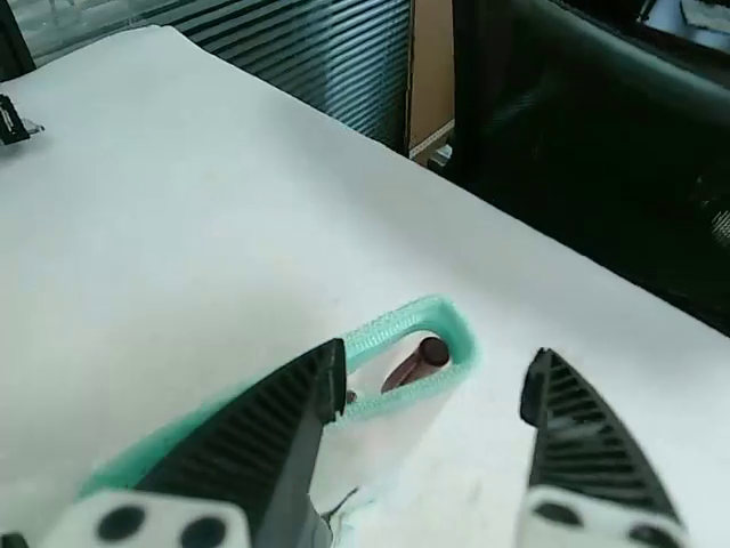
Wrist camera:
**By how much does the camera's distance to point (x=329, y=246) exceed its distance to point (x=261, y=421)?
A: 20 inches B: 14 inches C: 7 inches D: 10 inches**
B

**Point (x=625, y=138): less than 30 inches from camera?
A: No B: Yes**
B

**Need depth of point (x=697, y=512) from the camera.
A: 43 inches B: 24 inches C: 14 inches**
C

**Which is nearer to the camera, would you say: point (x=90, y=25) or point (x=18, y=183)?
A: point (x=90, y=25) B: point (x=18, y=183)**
B

